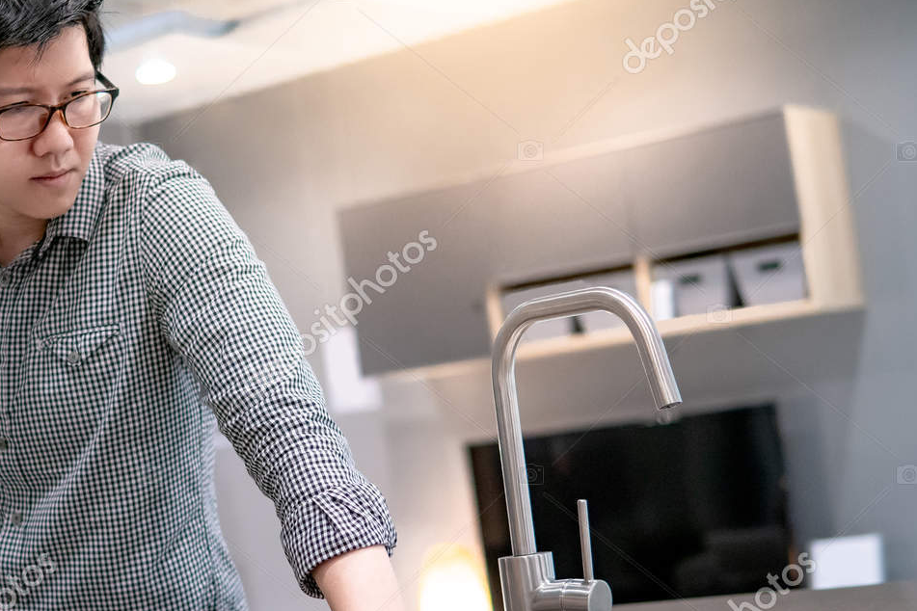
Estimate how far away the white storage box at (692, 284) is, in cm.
495.3
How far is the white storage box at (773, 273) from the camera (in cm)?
477.3
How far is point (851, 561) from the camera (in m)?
4.730
